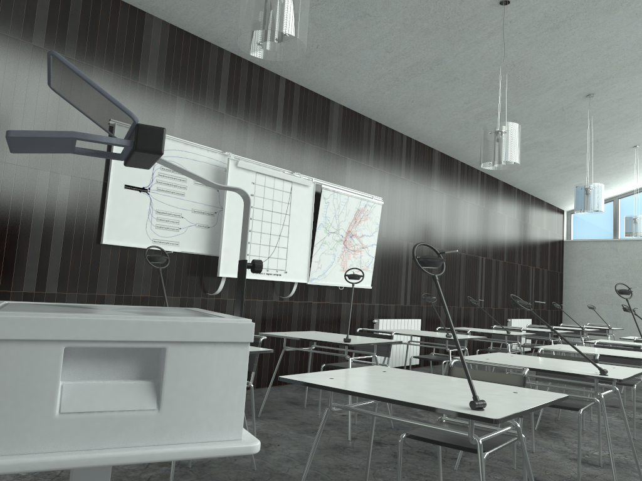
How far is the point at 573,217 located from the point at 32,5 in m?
12.4

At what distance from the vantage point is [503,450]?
378 cm

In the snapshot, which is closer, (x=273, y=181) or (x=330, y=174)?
(x=273, y=181)

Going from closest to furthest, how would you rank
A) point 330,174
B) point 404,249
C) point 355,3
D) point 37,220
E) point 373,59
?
1. point 37,220
2. point 355,3
3. point 373,59
4. point 330,174
5. point 404,249

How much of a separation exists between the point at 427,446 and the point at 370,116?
177 inches

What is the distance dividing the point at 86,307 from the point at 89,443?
386 millimetres

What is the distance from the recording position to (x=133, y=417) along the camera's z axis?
3.61 feet

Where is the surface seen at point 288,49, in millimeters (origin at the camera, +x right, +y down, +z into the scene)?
(-182, -1055, 3073)

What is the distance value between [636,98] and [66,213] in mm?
7634

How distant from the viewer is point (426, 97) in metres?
6.88

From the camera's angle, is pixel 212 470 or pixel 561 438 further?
pixel 561 438

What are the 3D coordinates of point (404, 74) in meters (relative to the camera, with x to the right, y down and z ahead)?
(0.94, -1.88, 6.31)

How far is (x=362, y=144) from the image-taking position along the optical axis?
7007 mm

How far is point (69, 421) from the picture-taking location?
3.45 feet

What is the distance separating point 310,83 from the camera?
6168mm

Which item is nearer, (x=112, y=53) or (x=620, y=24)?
(x=112, y=53)

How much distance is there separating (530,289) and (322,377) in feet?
33.1

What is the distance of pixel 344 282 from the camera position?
21.4ft

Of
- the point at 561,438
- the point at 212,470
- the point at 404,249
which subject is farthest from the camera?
the point at 404,249

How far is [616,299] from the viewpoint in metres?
12.2

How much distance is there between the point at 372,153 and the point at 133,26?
3443mm

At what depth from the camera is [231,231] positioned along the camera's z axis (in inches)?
197

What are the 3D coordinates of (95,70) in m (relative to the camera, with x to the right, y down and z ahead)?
(-1.76, -1.33, 4.34)
